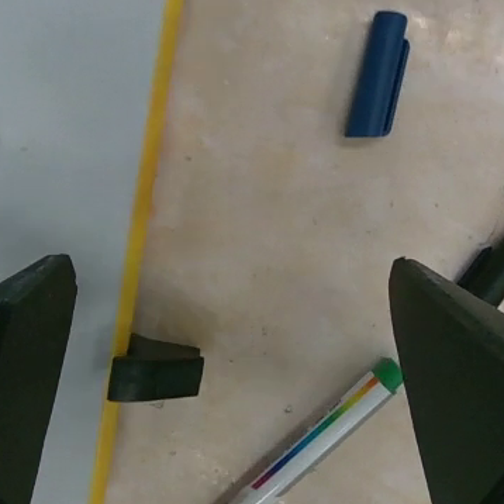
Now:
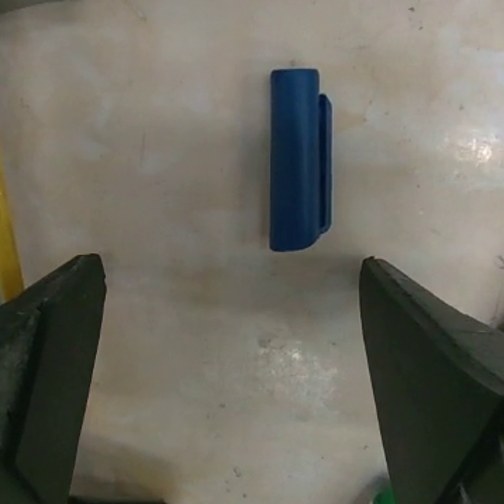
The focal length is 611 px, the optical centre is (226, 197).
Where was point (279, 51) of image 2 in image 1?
[380, 6]
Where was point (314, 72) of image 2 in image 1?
[404, 20]
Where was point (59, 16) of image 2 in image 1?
out of view
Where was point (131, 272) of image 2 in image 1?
[228, 143]
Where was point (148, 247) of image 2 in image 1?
[247, 126]
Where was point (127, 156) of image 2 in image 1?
[252, 55]
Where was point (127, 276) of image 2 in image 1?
[223, 146]
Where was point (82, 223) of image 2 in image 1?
[202, 97]
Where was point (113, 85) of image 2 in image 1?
[257, 2]
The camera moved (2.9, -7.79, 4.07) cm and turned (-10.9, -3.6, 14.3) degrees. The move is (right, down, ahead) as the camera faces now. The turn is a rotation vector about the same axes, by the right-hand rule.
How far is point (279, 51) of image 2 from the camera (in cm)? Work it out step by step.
In image 1: (380, 6)
Lens distortion: small
With the camera's turn undone = (380, 6) rotated by (10.9, 3.6, -14.3) degrees = (364, -177)
Shift in y = -177 - 51 = -228 px
Pixels from centre = -177 - 197 = -374 px
Depth = (focal length * move down - pixels from centre * move ahead) / shift = (611 * (-7.79) - (-374) * 4.07) / (-228) = (-4759.69 - (-1522.18)) / (-228) = -3237.51 / (-228) = 14.2 cm
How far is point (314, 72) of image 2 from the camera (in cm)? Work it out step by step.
In image 1: (404, 20)
Lens distortion: small
With the camera's turn undone = (404, 20) rotated by (10.9, 3.6, -14.3) degrees = (393, -168)
Shift in y = -168 - 72 = -240 px
Pixels from centre = -168 - 197 = -365 px
Depth = (focal length * move down - pixels from centre * move ahead) / shift = (611 * (-7.79) - (-365) * 4.07) / (-240) = (-4759.69 - (-1485.55)) / (-240) = -3274.14 / (-240) = 13.6 cm
